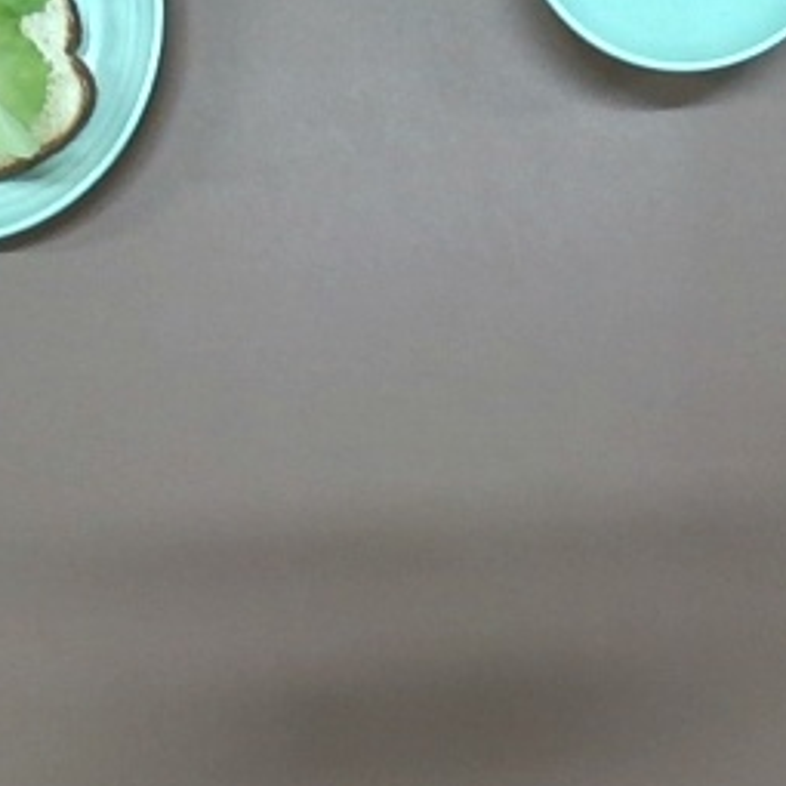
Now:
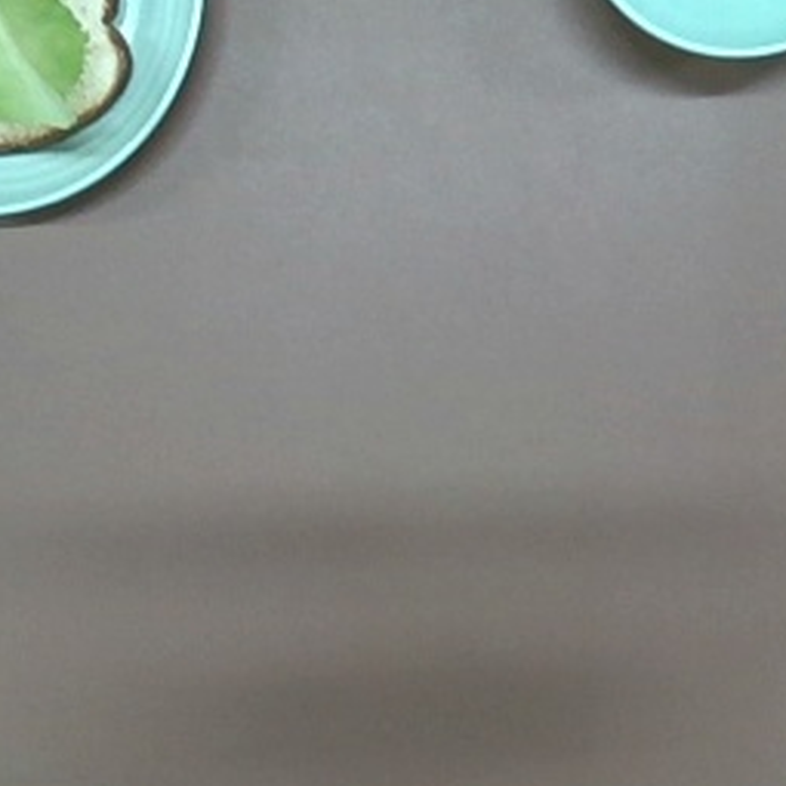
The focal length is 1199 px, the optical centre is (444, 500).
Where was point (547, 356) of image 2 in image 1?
[513, 369]
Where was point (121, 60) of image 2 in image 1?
[85, 89]
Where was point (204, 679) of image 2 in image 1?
[184, 697]
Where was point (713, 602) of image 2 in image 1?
[685, 609]
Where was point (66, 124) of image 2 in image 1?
[30, 154]
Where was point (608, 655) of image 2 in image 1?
[583, 664]
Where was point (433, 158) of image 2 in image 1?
[394, 177]
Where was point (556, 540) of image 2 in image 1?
[527, 552]
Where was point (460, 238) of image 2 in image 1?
[424, 256]
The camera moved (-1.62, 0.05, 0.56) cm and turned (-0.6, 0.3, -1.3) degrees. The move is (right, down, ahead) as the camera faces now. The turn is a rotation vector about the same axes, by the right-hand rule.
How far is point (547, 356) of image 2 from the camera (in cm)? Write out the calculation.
In image 1: (513, 369)
Lens distortion: small
Corrected for the turn = (513, 369) rotated by (0.6, -0.3, 1.3) degrees = (510, 358)
Disparity in x = 510 - 547 = -37 px
Pixels from centre = 510 - 444 = 66 px
Depth = (focal length × move right - pixels from centre × move ahead) / disparity = (1199 × (-1.62) - 66 × 0.56) / (-37) = (-1942.38 - 36.96) / (-37) = -1979.34 / (-37) = 53.5 cm
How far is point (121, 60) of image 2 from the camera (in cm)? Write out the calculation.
In image 1: (85, 89)
Lens distortion: small
Corrected for the turn = (85, 89) rotated by (0.6, -0.3, 1.3) degrees = (86, 66)
Disparity in x = 86 - 121 = -35 px
Pixels from centre = 86 - 444 = -358 px
Depth = (focal length × move right - pixels from centre × move ahead) / disparity = (1199 × (-1.62) - (-358) × 0.56) / (-35) = (-1942.38 - (-200.48)) / (-35) = -1741.9 / (-35) = 49.8 cm
